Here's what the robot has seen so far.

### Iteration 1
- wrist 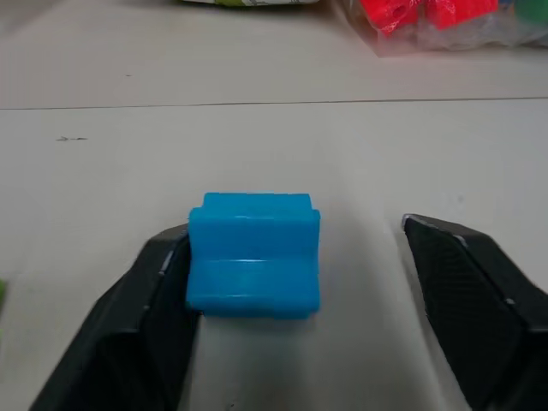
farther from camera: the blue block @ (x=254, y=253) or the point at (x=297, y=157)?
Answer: point at (x=297, y=157)

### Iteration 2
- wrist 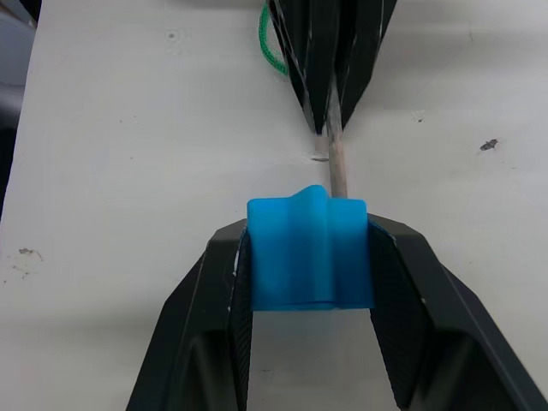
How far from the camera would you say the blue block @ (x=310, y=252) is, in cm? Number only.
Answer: 8.0
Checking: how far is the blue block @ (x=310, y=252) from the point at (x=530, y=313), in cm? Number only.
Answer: 7.7

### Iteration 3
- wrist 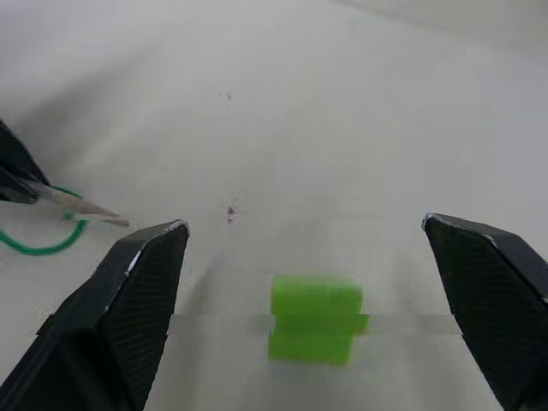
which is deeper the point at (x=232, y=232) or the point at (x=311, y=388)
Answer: point at (x=232, y=232)
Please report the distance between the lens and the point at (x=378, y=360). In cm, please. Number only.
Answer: 10.2
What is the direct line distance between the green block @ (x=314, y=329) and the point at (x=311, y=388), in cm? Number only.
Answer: 1.7
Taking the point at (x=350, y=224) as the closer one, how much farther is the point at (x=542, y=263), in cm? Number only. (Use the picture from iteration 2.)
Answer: 2.2
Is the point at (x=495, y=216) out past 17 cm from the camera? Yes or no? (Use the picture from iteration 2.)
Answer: no
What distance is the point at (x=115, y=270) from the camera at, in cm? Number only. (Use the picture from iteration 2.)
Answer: 10.2
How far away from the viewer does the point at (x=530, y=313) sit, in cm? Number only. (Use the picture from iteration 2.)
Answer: 10.2
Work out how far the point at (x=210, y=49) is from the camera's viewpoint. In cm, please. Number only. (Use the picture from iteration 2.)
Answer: 12.5
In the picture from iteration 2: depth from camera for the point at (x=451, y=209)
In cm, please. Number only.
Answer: 11.0
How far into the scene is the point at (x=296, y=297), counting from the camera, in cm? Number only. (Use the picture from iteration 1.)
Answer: 7.9
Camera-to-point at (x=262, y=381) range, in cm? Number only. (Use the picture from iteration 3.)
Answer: 9.8
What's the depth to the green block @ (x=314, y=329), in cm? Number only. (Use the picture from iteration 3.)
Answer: 10.4
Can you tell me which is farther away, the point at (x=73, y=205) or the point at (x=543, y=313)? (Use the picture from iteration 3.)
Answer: point at (x=73, y=205)
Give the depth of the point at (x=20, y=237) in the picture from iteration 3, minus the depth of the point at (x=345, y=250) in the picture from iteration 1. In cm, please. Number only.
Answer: 3.0
